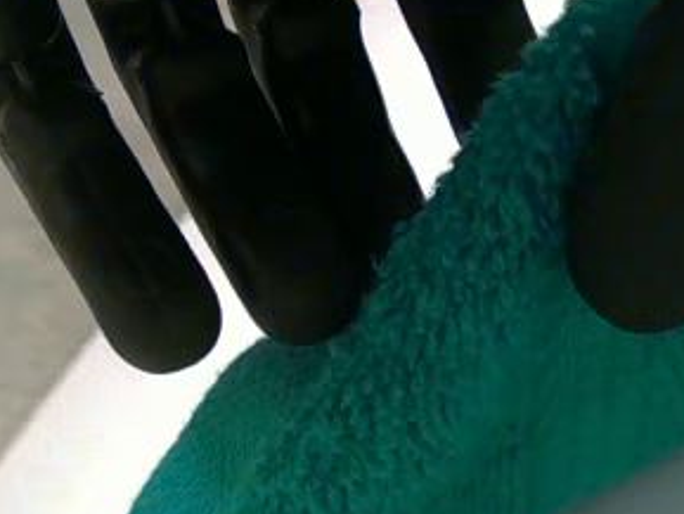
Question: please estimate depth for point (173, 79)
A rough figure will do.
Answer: 13 cm.

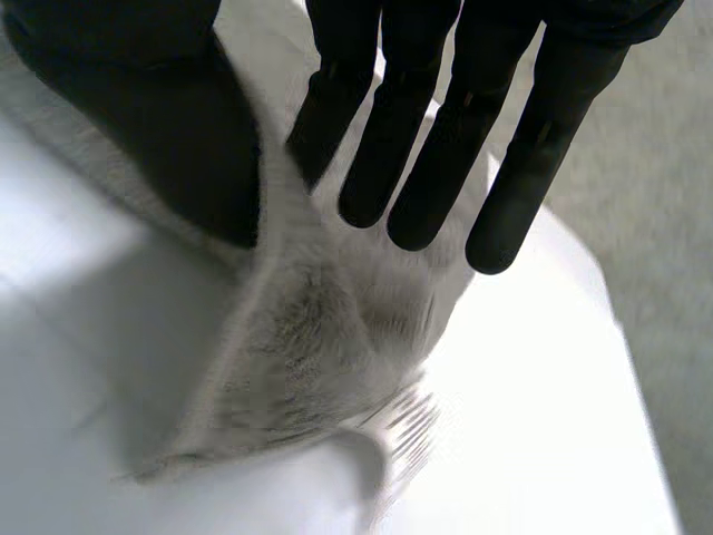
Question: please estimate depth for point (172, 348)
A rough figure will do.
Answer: 14 cm.

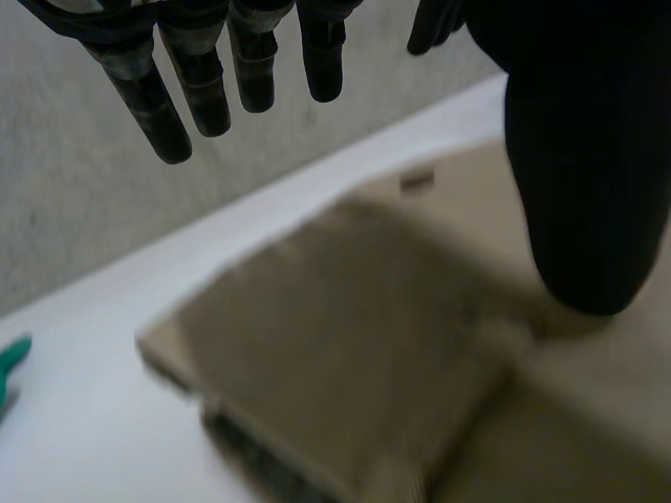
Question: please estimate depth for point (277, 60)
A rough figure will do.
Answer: 63 cm.

